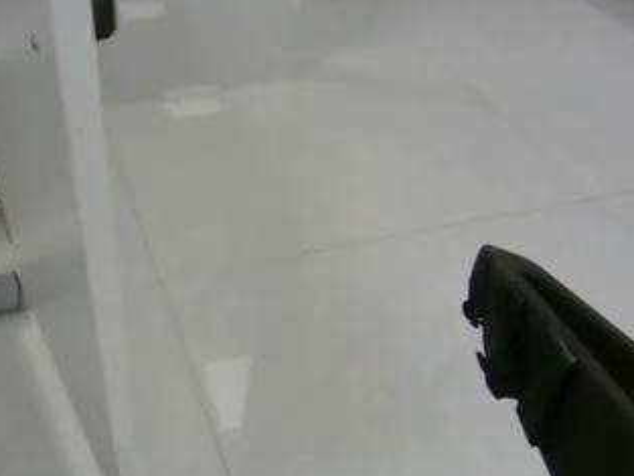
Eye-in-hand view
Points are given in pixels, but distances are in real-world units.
Please give distance of the point at x=278, y=472 from the point at x=138, y=223. Answer in a sentence.
Answer:
A straight line from the point at x=278, y=472 to the point at x=138, y=223 would be 0.45 m long.
0.6 m — is the point at x=138, y=223 closer than that to the camera? Write 1 for yes and 0 for no.
Answer:
0
Distance from camera: which is greater, the point at x=278, y=472 or the point at x=566, y=134? Answer in a sentence.
Answer:
From the camera's viewpoint, the farther of the point at x=278, y=472 and the point at x=566, y=134 is the point at x=566, y=134.
Given 0.8 m, is the point at x=570, y=146 nearer the camera than that? Write 1 for yes and 0 for no.
Answer:
0
For this image, is the point at x=574, y=171 less than 2 m away from the camera? Write 1 for yes and 0 for no.
Answer:
1
Can you tell how far the point at x=612, y=7 is from the camera? Answer in a sentence.
Answer:
The distance between the lens and the point at x=612, y=7 is 1.74 m.
